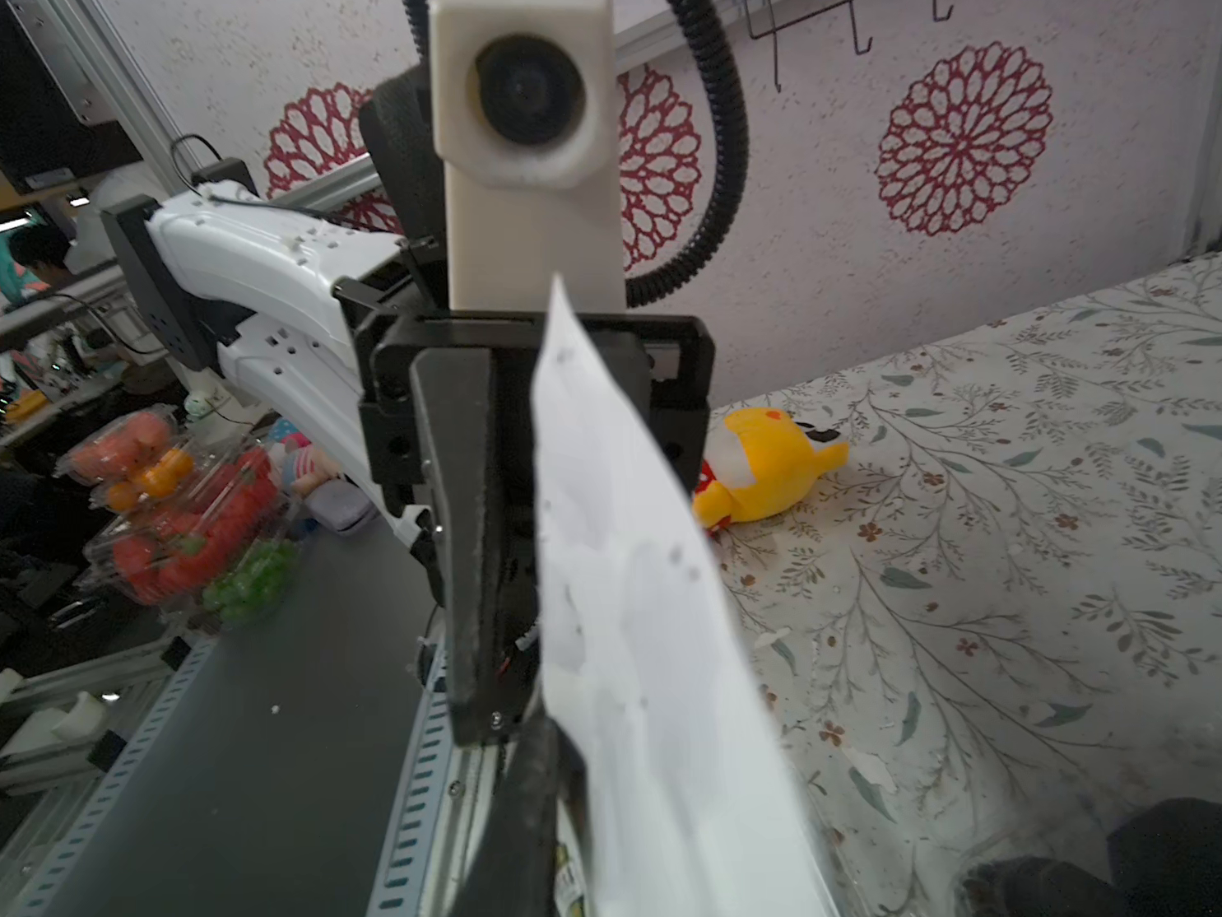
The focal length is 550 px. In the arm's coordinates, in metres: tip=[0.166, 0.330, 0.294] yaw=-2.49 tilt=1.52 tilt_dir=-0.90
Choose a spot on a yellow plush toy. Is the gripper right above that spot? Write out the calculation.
Yellow plush toy: at (767, 457)
Spot straight below the gripper: (580, 750)
Error right in the picture ≈ 0.094 m
Error up in the picture ≈ 0.332 m
Picture right, in the arm's axes = (cos(yaw), sin(yaw)) = (cos(-2.49), sin(-2.49)) = (-0.795, -0.606)
Picture up, in the arm's axes = (-sin(yaw), cos(yaw)) = (0.606, -0.795)
Move = error right * picture right + error up * picture up = 0.094 * (-0.795, -0.606) + 0.332 * (0.606, -0.795) = (0.126, -0.321) m
New position = tip + move = (0.166, 0.330) + (0.126, -0.321) = (0.292, 0.009) m
Distance to move = sqrt(0.126^2 + (-0.321)^2) = 0.345 m
Lined up (within 0.02 m)? 0.345 >= 0.02, so no
